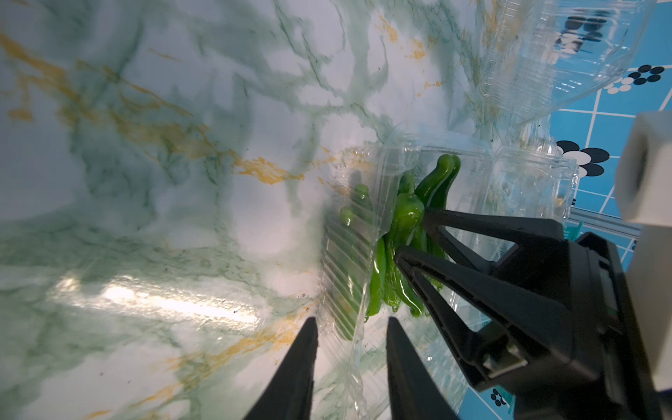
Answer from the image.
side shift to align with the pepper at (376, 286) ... 2.2 centimetres to the right
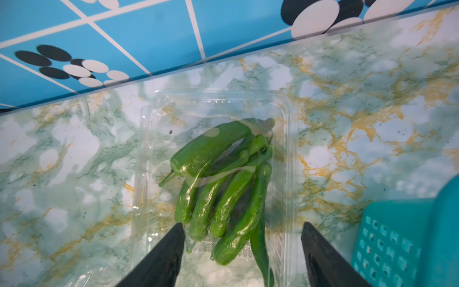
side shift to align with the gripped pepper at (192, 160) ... 4.2 centimetres to the left
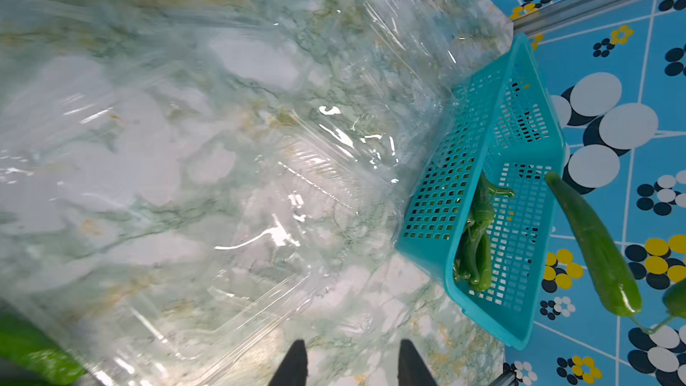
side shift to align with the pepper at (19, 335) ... 17.9 centimetres to the left
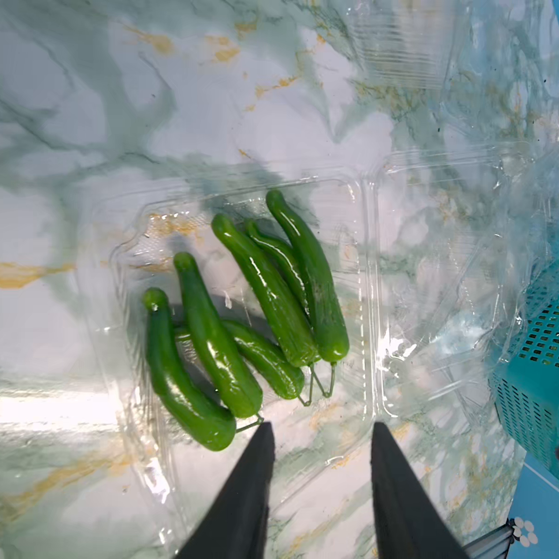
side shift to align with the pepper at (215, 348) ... 5.4 centimetres to the left
